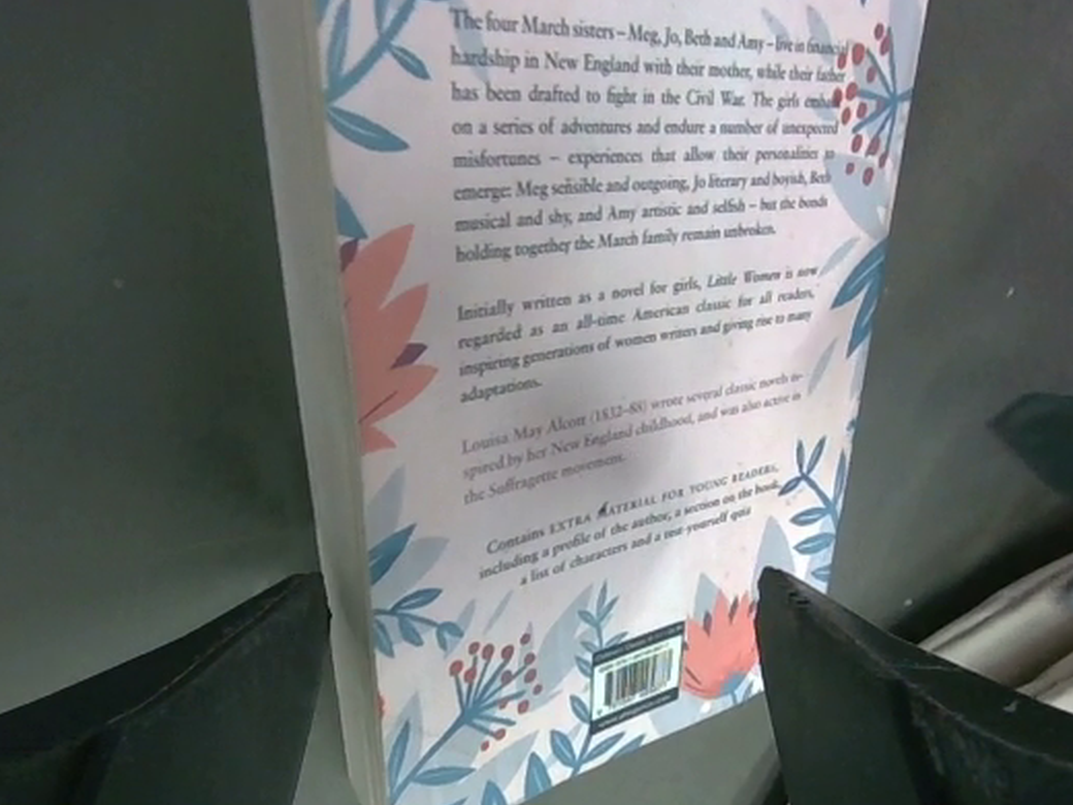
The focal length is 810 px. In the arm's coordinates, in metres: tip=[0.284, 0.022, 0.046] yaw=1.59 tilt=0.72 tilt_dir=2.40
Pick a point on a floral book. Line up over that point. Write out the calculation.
Floral book: at (584, 221)
Going straight down, the gripper lands at: (517, 578)
Offset right in the image: about 0.012 m
Offset up in the image: about 0.066 m
Image right, in the arm's axes = (cos(yaw), sin(yaw)) = (cos(1.59), sin(1.59)) = (-0.019, 1.000)
Image up, in the arm's axes = (-sin(yaw), cos(yaw)) = (-1.000, -0.019)
Move = offset right * image right + offset up * image up = 0.012 * (-0.019, 1.000) + 0.066 * (-1.000, -0.019) = (-0.066, 0.011) m
Target = tip + move = (0.284, 0.022) + (-0.066, 0.011) = (0.218, 0.033) m
Distance to move = sqrt((-0.066)^2 + 0.011^2) = 0.067 m
Lined up before the move (within 0.02 m)? 0.067 >= 0.02, so no
